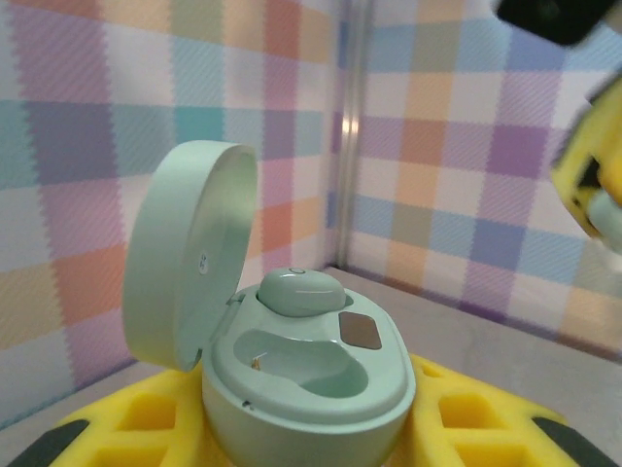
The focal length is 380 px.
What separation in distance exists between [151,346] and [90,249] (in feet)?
1.563

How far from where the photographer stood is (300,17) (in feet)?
2.201

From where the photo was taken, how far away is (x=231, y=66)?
581mm

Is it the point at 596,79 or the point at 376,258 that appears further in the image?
the point at 376,258

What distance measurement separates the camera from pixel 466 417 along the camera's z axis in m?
0.070

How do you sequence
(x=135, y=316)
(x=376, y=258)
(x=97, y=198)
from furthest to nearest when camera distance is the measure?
1. (x=376, y=258)
2. (x=97, y=198)
3. (x=135, y=316)

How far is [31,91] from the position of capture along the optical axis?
389 mm

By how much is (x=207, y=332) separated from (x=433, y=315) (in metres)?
0.681

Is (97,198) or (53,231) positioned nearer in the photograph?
(53,231)

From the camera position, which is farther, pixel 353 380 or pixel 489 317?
pixel 489 317

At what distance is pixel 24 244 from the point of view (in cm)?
41.3

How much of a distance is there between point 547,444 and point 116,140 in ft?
1.687

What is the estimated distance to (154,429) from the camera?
0.069 m

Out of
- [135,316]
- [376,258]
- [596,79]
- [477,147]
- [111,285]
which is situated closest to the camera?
[135,316]

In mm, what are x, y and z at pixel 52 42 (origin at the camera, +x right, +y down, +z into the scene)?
(-264, -201, 394)

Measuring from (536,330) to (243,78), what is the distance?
69.5 cm

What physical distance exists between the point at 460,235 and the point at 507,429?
0.764 m

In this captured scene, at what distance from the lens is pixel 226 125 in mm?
599

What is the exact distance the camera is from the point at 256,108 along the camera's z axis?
0.639 m

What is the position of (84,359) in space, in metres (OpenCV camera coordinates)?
(-0.288, 0.162, 0.492)

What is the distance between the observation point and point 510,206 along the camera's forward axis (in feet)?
2.299

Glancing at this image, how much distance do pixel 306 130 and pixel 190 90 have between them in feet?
0.917

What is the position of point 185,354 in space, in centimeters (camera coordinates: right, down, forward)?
(-2.0, 2.0, 6.4)
